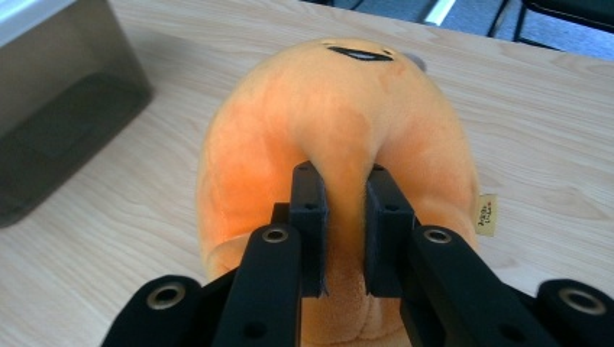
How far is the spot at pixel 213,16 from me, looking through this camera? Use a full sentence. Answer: The spot at pixel 213,16 sits 44.1cm from the camera.
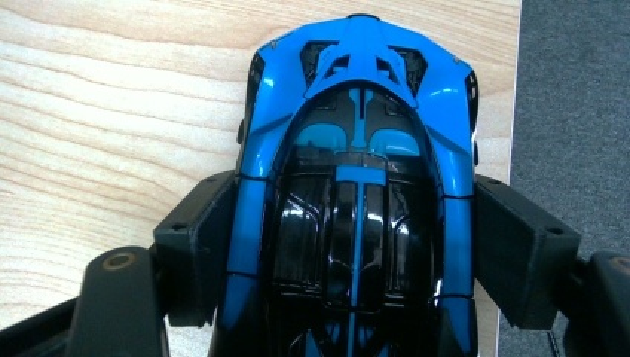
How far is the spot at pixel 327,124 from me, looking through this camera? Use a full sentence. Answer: The spot at pixel 327,124 sits 8.5cm from the camera.
